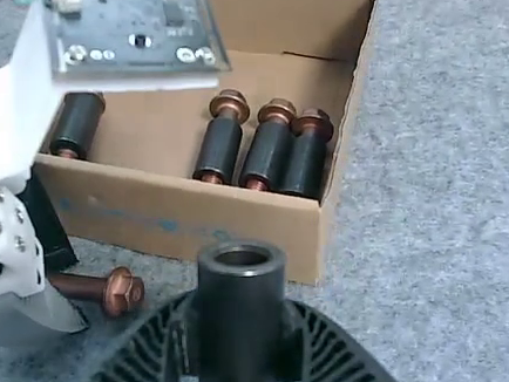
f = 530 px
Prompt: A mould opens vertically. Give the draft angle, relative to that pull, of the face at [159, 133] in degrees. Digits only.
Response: 89

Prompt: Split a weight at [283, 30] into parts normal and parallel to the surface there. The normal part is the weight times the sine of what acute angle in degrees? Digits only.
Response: 1

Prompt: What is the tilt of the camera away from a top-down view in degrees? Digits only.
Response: 40

